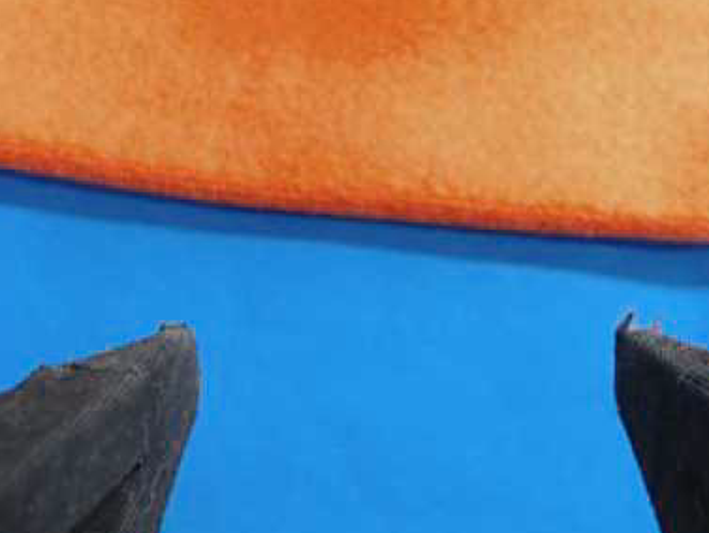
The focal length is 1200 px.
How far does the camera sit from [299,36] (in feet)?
1.202

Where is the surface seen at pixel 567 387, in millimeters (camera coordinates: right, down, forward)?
(57, 33, 322)

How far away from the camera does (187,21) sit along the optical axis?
1.220 ft

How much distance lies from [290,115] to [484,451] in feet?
0.370

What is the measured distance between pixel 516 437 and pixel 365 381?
1.70 inches

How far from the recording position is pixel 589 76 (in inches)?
14.04

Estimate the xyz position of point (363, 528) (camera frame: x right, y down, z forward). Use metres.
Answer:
(0.002, 0.067, 0.305)

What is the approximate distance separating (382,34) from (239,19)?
4.5cm

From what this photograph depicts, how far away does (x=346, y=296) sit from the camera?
337 millimetres

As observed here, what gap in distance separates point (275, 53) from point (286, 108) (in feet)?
0.072

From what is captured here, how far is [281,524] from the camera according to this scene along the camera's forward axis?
30.5 cm

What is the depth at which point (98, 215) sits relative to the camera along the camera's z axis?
35.0 centimetres

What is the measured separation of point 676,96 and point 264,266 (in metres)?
0.131

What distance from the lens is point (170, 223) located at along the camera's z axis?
0.349 metres

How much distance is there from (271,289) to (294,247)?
15mm

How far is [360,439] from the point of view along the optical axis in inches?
12.43

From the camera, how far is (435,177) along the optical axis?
33.6 centimetres

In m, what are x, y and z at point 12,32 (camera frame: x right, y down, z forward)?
(-0.106, -0.073, 0.374)
